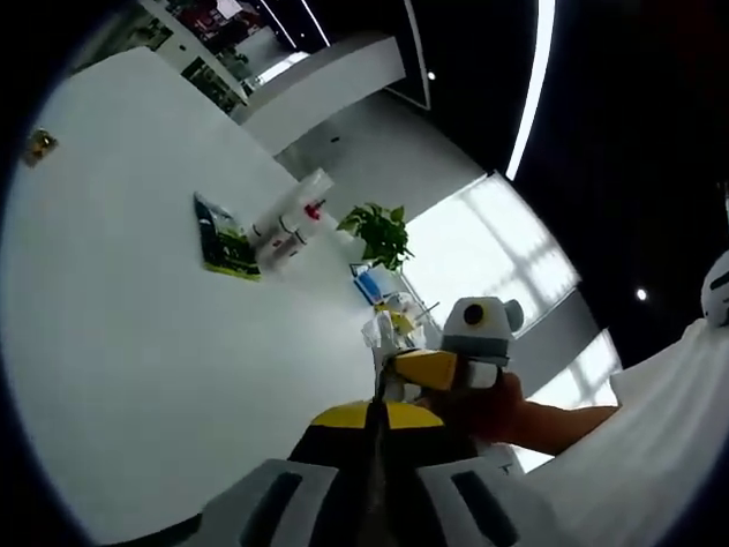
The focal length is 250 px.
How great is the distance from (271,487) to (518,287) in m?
2.765

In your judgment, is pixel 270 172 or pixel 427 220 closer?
pixel 270 172

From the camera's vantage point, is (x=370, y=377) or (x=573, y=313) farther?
(x=573, y=313)

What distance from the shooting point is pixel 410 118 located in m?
2.956

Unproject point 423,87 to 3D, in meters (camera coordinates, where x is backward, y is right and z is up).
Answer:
(-2.409, 0.726, 2.429)

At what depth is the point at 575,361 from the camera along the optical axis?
1.856 m

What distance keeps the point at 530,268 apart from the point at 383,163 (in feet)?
7.082

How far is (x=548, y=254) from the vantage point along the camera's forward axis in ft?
7.221

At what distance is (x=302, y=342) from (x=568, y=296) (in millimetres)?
2925

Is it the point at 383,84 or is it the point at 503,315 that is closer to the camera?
the point at 503,315

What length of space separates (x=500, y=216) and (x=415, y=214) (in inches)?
39.14

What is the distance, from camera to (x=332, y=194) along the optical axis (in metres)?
2.956

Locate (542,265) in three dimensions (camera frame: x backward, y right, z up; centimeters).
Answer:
(-220.1, 198.3, 11.7)

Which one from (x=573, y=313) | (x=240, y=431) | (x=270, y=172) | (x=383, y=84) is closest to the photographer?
(x=240, y=431)

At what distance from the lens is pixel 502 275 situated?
2318mm

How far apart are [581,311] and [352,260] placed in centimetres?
269.3

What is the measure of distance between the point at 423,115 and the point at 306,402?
3715 millimetres

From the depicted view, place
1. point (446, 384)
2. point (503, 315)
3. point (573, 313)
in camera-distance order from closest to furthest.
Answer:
1. point (446, 384)
2. point (503, 315)
3. point (573, 313)

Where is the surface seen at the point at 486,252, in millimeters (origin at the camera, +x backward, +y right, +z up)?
(-2415, 1316, 247)

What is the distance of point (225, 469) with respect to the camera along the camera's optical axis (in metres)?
0.119

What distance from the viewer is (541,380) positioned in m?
1.945

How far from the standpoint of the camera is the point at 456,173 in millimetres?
2644

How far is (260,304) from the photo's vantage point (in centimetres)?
32.8
